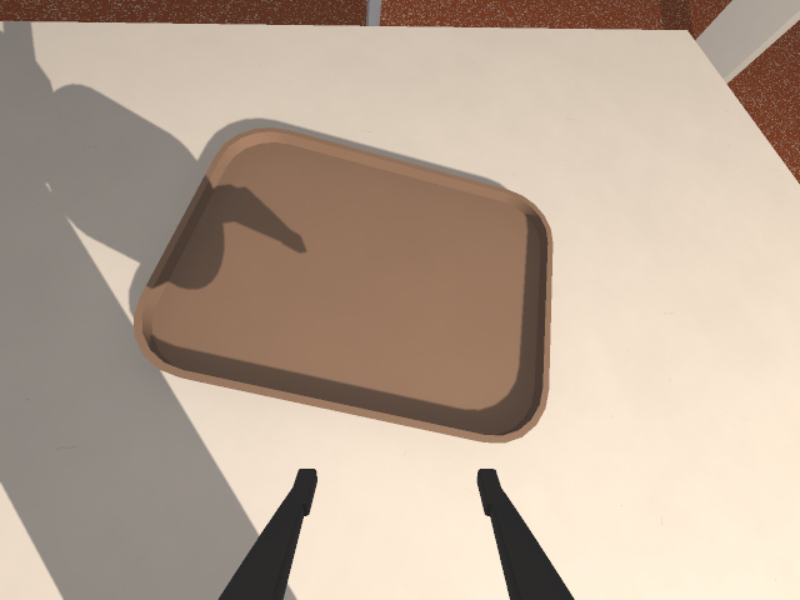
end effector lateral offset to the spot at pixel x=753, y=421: Right by 29 cm
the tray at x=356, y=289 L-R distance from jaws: Left by 3 cm
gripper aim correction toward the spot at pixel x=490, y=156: Right by 9 cm; up by 12 cm
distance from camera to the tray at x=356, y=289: 25 cm
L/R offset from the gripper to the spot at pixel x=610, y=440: Right by 16 cm
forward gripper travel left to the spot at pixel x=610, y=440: 9 cm
